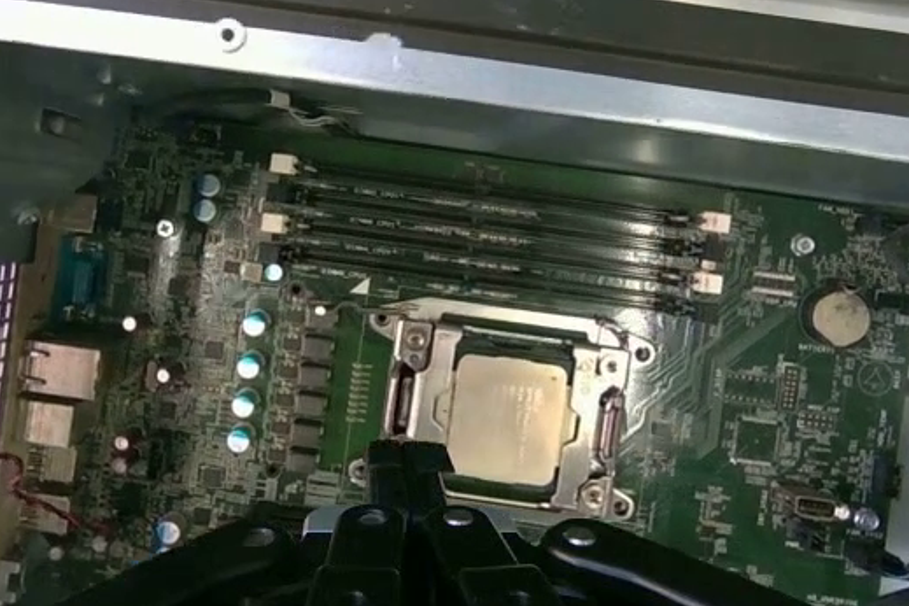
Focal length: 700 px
Q: Would you say the cpu is wider than 0.06 metres? Answer yes or no.
A: No.
Q: Locate the round coin battery and estimate the distance from the camera (m).
A: (836, 314), 0.247 metres
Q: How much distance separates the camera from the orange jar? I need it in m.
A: No orange jar visible.
